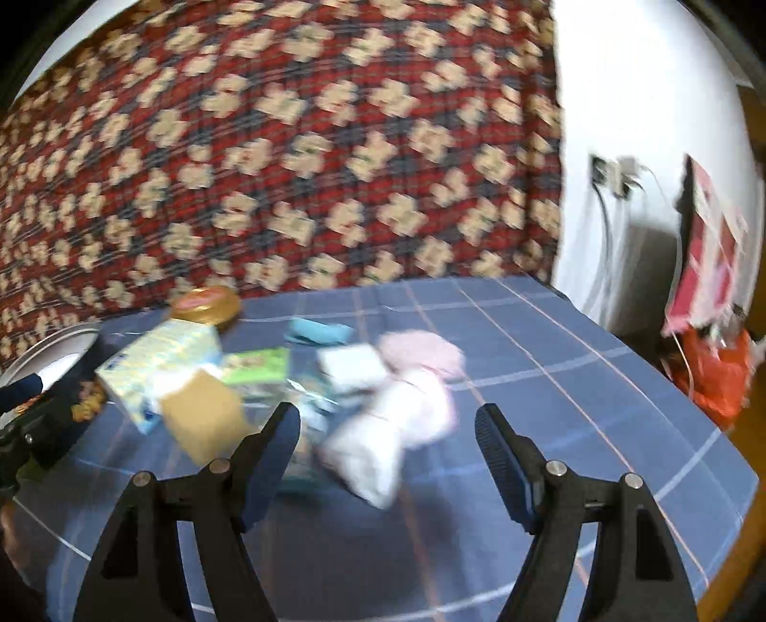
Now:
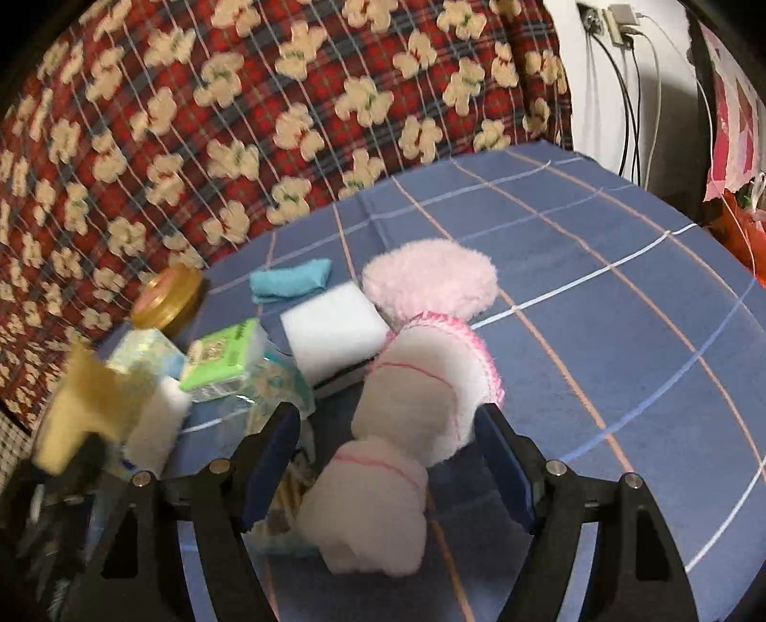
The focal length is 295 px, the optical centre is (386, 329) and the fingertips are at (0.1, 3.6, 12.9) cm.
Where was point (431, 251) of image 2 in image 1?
[425, 338]
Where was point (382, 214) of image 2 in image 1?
[391, 307]
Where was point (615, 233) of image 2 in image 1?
[558, 352]
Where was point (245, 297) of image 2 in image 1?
[278, 333]
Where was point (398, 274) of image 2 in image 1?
[402, 346]
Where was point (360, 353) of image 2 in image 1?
[371, 383]
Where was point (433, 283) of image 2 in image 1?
[424, 356]
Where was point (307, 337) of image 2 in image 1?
[337, 367]
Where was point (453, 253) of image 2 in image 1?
[439, 343]
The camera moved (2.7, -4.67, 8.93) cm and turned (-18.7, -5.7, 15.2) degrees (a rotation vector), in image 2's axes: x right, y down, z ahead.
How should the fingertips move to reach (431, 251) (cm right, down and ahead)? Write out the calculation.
In image 1: (425, 338)
Lens distortion: too large to triangulate
Estimated depth ≈ 17.5 cm
Right of the camera ≈ 2.7 cm
Down from the camera ≈ -4.8 cm
Offset = (right, down, depth) − fingertips = (2.7, -4.8, 17.5) − (0.1, 3.6, 12.9) = (2.6, -8.4, 4.6) cm
Would the fingertips close on that exact spot? no
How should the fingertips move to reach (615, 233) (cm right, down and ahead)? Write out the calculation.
In image 1: (558, 352)
Lens distortion: too large to triangulate
Estimated depth ≈ 18.3 cm
Right of the camera ≈ 19.4 cm
Down from the camera ≈ -8.1 cm
Offset = (right, down, depth) − fingertips = (19.4, -8.1, 18.3) − (0.1, 3.6, 12.9) = (19.3, -11.7, 5.4) cm
Would the fingertips close on that exact spot? no
